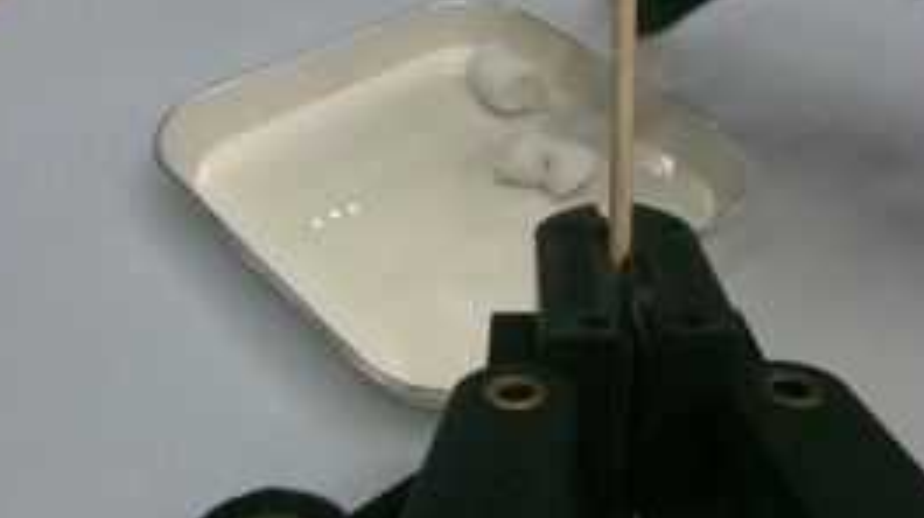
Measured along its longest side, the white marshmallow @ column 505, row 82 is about 3.0 centimeters.
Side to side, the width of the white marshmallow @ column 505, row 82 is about 2.1 centimeters.
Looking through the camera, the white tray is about 26.1 centimeters away.
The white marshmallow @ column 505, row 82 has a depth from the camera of 27.8 centimeters.
